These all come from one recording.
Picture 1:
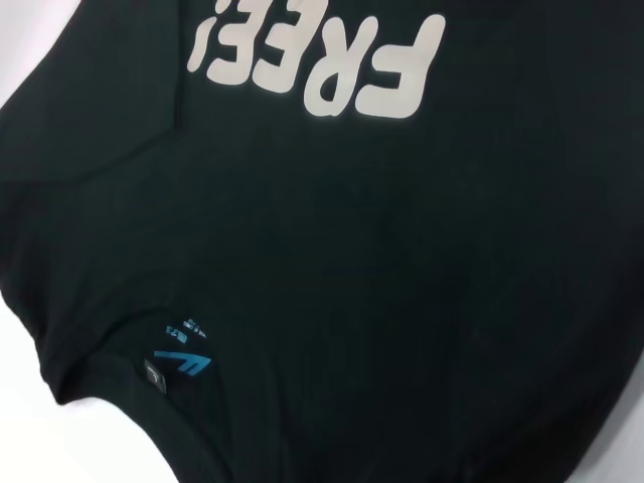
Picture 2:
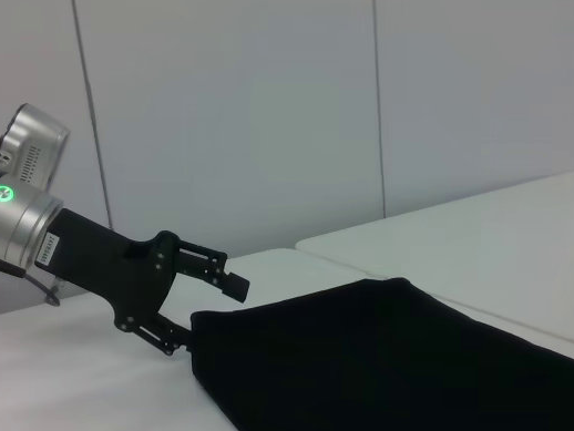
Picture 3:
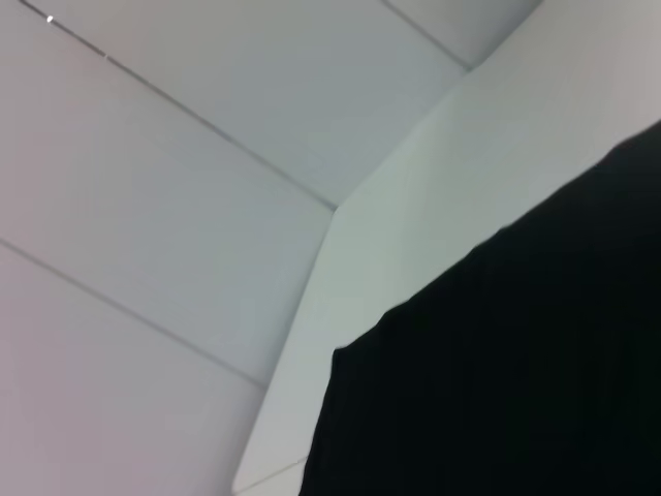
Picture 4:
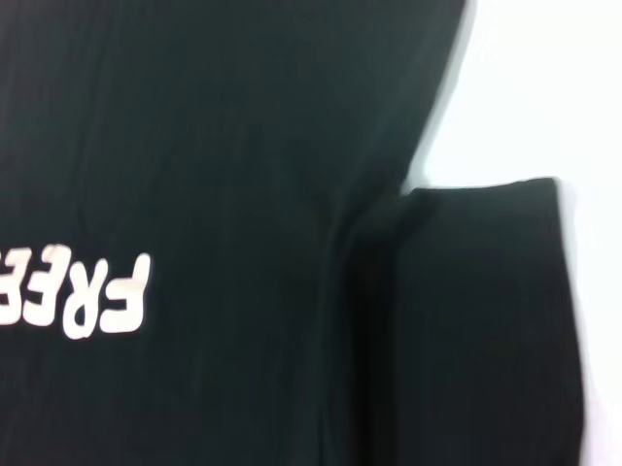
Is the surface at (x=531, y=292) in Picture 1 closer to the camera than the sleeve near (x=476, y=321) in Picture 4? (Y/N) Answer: Y
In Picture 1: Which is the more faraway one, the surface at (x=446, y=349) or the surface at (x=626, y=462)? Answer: the surface at (x=446, y=349)
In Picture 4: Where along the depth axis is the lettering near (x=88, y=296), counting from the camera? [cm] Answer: 37.1 cm
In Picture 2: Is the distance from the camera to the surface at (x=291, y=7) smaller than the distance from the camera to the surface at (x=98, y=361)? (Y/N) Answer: N
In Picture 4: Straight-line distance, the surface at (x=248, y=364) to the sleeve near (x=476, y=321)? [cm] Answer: 11.7 cm
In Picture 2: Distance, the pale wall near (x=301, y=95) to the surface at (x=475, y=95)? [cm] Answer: 29.6 cm
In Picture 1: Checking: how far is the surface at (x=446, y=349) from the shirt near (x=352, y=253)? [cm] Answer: 6.0 cm
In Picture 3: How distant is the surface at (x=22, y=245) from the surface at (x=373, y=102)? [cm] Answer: 58.3 cm
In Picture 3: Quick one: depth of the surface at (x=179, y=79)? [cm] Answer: 109.2 cm
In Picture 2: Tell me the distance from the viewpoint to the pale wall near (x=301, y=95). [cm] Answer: 89.7 cm
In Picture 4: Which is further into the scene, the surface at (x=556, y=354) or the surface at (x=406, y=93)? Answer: the surface at (x=406, y=93)
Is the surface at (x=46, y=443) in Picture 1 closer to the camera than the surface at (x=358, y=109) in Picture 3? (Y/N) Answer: Y
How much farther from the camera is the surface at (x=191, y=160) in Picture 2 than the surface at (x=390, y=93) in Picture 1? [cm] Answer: 57.5 cm
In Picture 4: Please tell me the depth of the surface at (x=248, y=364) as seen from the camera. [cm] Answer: 29.7 cm
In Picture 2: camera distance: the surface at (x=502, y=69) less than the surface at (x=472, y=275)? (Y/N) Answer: N
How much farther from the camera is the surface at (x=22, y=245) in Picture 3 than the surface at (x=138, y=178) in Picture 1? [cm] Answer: 55.2 cm
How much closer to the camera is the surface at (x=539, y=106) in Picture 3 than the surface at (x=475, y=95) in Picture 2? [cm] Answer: 34.6 cm
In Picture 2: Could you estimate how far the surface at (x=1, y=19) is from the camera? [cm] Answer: 71.9 cm
